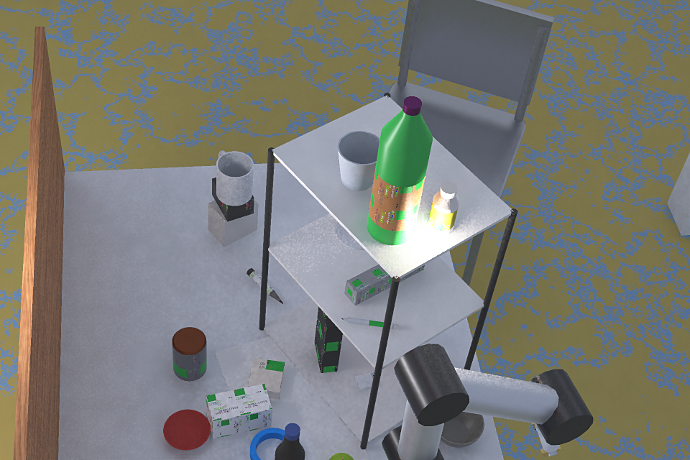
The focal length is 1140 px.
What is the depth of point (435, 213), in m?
2.051
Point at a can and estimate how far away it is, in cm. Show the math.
Location: (189, 353)
Endpoints: (188, 327), (190, 380)
Size in the image = √((190 − 188)² + (380 − 327)²) = 53 px
Real size ≈ 12.3 cm
Depth = focal length × real size / size in the image = 1140 × 12.3 / 53 = 264.6 cm
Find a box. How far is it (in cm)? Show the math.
Location: (238, 410)
Endpoints: (207, 417), (270, 404)
Size in the image = √((270 − 207)² + (417 − 404)²) = 64 px
Real size ≈ 13.6 cm
Depth = focal length × real size / size in the image = 1140 × 13.6 / 64 = 242.2 cm
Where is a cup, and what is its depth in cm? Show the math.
Location: (358, 159)
Endpoints: (351, 189), (360, 131)
Size in the image = √((360 − 351)² + (189 − 131)²) = 59 px
Real size ≈ 11.1 cm
Depth = focal length × real size / size in the image = 1140 × 11.1 / 59 = 214.5 cm
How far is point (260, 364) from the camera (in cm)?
253.5
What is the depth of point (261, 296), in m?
2.534
